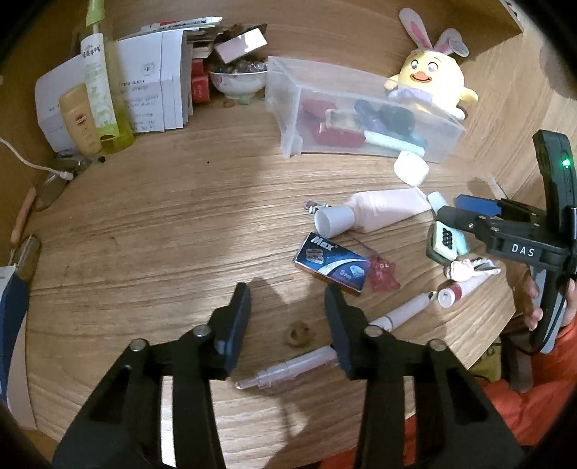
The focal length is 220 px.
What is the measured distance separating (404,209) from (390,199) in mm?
18

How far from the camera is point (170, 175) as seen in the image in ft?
0.605

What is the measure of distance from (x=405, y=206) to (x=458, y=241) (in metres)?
0.064

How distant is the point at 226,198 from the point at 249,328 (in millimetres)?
104

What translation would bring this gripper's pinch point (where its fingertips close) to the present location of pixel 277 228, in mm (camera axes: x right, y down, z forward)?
(-8, -39, 32)

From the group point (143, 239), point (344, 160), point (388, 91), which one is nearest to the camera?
point (143, 239)

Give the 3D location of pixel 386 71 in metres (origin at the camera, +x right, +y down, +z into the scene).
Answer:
(0.227, -0.373, 0.373)

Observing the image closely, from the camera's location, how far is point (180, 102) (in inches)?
8.11

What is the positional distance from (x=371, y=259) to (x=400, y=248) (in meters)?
0.034

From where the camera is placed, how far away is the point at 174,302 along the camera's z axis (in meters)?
0.119

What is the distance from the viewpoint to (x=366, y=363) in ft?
0.207

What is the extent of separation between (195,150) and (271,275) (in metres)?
0.162

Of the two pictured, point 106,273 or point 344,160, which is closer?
point 106,273

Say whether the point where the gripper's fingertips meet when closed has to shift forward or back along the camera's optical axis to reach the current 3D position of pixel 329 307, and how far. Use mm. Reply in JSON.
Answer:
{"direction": "back", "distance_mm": 25}

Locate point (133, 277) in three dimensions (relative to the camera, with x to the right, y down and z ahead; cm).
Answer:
(-10.6, 3.1, 12.3)

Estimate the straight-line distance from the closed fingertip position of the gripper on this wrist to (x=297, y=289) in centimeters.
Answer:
0.8

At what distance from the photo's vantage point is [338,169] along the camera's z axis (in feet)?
0.709

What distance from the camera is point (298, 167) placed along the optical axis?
20.9 centimetres

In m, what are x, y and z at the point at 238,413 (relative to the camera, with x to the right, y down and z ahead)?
(-0.027, 0.095, 0.086)

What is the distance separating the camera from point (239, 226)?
0.522 ft

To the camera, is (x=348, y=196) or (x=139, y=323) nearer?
(x=139, y=323)

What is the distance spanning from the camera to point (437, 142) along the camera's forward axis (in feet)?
0.766

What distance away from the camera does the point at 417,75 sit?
0.299 metres

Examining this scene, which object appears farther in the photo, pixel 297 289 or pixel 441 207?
pixel 441 207

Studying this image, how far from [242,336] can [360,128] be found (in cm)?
21.7

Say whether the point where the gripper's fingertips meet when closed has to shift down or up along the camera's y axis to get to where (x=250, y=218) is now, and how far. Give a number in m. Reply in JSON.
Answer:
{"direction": "up", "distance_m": 0.046}

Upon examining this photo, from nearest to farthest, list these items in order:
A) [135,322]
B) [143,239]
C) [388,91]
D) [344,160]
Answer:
[135,322] → [143,239] → [344,160] → [388,91]
